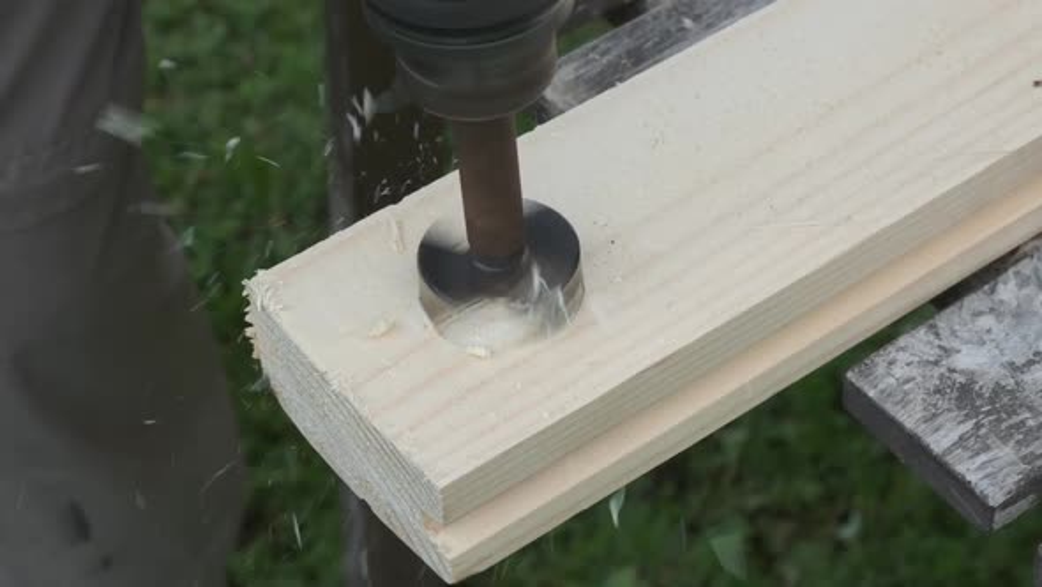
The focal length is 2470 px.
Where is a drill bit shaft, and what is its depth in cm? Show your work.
Position in the image: (491, 190)
Endpoints: (483, 121), (500, 269)
Size in the image = sqrt((500 - 483)**2 + (269 - 121)**2) = 149 px
Actual size ~ 3.5 cm
Distance = focal length * actual size / size in the image = 2470 * 3.5 / 149 = 58.0 cm
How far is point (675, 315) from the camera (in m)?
0.616
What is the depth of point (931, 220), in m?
0.650
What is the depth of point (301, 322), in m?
0.616
